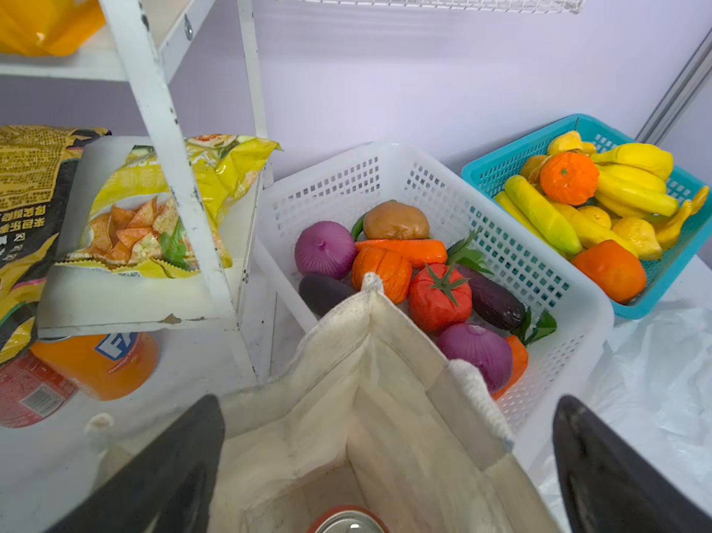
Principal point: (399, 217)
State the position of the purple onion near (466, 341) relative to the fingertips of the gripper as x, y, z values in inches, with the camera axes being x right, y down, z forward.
[2.8, 2.5, 9.7]
